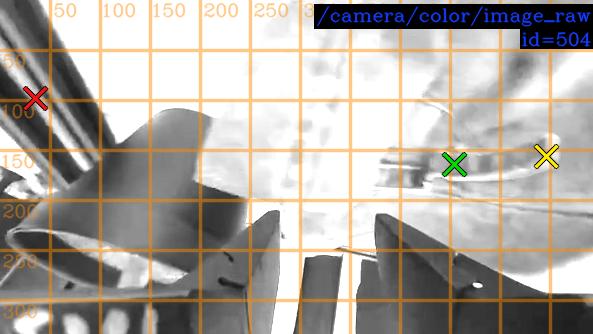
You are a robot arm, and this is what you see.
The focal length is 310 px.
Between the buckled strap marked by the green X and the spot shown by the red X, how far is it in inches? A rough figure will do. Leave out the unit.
10
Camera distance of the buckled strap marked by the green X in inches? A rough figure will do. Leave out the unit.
7
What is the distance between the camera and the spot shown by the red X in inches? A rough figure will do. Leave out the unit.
8
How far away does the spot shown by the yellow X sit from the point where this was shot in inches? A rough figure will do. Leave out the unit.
6
